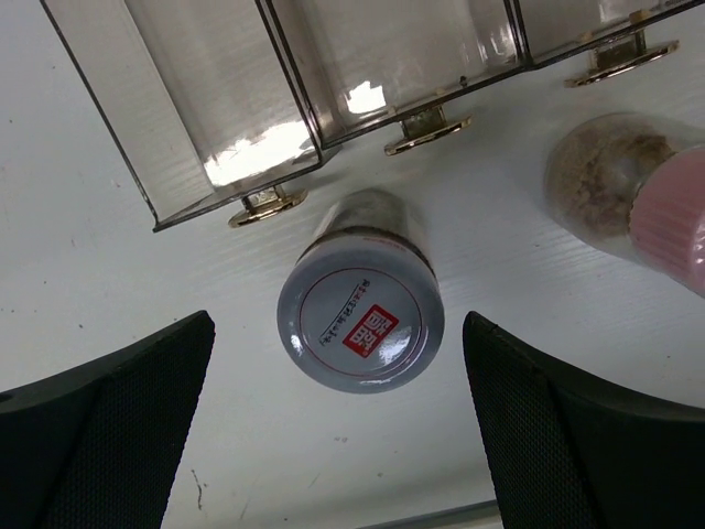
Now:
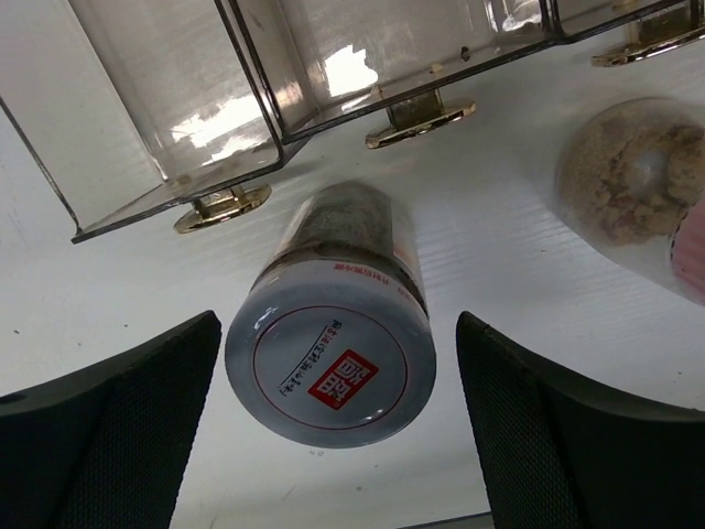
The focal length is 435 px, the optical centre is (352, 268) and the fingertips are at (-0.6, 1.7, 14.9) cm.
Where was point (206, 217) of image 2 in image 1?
[255, 214]
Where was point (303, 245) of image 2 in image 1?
[336, 228]
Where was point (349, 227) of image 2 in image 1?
[372, 217]
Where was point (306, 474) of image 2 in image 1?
[331, 461]
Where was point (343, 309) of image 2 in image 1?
[370, 270]
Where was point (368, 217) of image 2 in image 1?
[387, 211]
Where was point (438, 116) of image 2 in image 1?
[442, 128]
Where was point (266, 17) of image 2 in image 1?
[306, 56]
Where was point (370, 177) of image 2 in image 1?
[387, 185]
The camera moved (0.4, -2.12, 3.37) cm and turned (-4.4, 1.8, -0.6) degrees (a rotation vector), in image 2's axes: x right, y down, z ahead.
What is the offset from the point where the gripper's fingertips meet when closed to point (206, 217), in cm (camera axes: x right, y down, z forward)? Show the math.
Match in image 1: (255, 214)
Lens distortion: small
Without the rotation = (255, 214) rotated by (4.4, -1.8, 0.6) degrees = (240, 178)
Shift in y = 178 - 217 = -39 px
Pixels from centre = 178 - 268 = -90 px
Depth = (focal length * move down - pixels from centre * move ahead) / shift = (435 * (-2.12) - (-90) * 3.37) / (-39) = (-922.2 - (-303.3)) / (-39) = -618.9 / (-39) = 15.9 cm
Right of the camera = (x - centre x) * depth / focal length = (206 - 352) * 15.9 / 435 = -5.3 cm
Down from the camera = (y - centre y) * depth / focal length = (217 - 268) * 15.9 / 435 = -1.9 cm
Offset = (right, down, depth) - fingertips = (-5.3, -1.9, 15.9) - (-0.6, 1.7, 14.9) = (-4.7, -3.6, 1.0) cm
Between the fingers? no
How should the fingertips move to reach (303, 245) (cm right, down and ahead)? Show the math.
Match in image 1: (336, 228)
Lens distortion: small
Without the rotation = (336, 228) rotated by (4.4, -1.8, 0.6) degrees = (323, 194)
Shift in y = 194 - 245 = -51 px
Pixels from centre = 194 - 268 = -74 px
Depth = (focal length * move down - pixels from centre * move ahead) / shift = (435 * (-2.12) - (-74) * 3.37) / (-51) = (-922.2 - (-249.38)) / (-51) = -672.82 / (-51) = 13.2 cm
Right of the camera = (x - centre x) * depth / focal length = (303 - 352) * 13.2 / 435 = -1.5 cm
Down from the camera = (y - centre y) * depth / focal length = (245 - 268) * 13.2 / 435 = -0.7 cm
Offset = (right, down, depth) - fingertips = (-1.5, -0.7, 13.2) - (-0.6, 1.7, 14.9) = (-0.9, -2.4, -1.7) cm
Between the fingers? no
